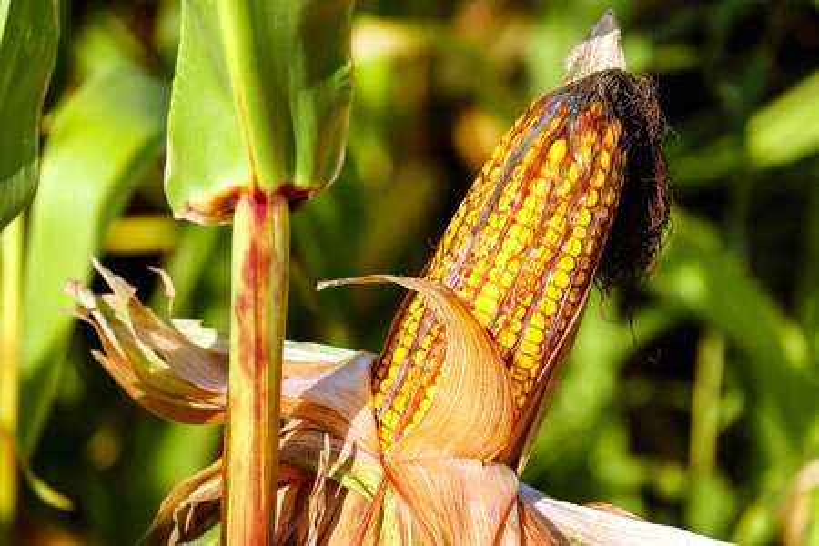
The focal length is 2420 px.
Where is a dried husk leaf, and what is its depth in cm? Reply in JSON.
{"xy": [197, 359], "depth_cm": 94.4}
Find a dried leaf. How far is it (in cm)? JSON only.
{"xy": [459, 386], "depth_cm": 89.3}
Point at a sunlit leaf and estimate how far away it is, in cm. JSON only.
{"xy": [82, 212], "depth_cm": 130.9}
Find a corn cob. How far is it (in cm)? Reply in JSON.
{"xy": [515, 250], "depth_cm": 90.5}
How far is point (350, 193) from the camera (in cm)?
160.5
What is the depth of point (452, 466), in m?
0.90
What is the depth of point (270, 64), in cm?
85.1
